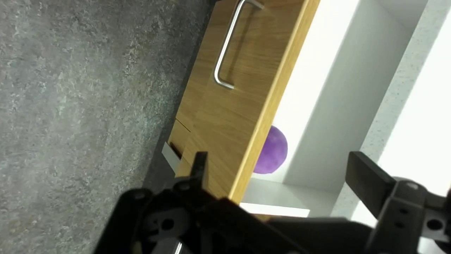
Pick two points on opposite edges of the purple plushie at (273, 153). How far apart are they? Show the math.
Actual size ≈ 6.3 cm
Edge pixels: (266, 173), (282, 133)
Apparent size = √((282 − 266)² + (173 − 133)²) = 43 px
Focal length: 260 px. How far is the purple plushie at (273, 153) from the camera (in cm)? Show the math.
Distance from the camera = focal length × actual size / apparent size = 260 × 6.3 / 43 = 38.1 cm
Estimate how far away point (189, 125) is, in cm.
86.6
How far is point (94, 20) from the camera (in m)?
0.879
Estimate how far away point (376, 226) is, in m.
0.083
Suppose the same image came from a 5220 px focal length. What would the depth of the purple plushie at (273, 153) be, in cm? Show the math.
Distance from the camera = focal length × actual size / apparent size = 5220 × 6.3 / 43 = 764.8 cm
